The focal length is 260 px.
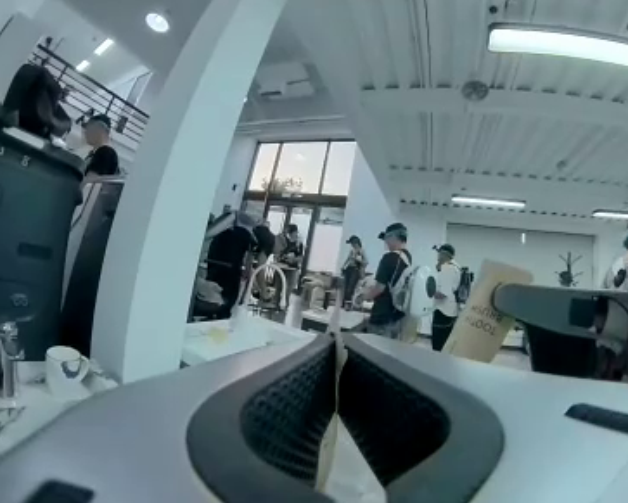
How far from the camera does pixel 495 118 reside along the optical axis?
210.8 centimetres

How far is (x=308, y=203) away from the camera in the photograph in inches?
243.83

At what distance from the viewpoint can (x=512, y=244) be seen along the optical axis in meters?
4.690

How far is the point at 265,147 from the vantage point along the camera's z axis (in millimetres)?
6762

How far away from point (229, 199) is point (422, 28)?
6342 millimetres

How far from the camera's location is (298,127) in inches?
248.20

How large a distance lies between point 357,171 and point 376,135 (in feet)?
10.159

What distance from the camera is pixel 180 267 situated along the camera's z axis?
2.568 feet

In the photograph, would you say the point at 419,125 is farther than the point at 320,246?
No

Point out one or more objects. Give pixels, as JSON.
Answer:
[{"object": "card", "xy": [333, 427]}, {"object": "cup", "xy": [63, 370]}]

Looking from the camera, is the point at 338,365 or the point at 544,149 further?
the point at 544,149

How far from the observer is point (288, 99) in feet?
19.561

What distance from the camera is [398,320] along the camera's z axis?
82.38 inches

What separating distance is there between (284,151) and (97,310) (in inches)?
254.08

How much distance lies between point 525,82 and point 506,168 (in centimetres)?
182.4

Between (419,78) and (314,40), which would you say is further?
(419,78)

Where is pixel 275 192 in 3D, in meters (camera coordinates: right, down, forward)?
(-0.981, -1.483, 6.480)

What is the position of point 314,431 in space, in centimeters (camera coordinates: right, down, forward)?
(-0.1, 6.9, 9.2)
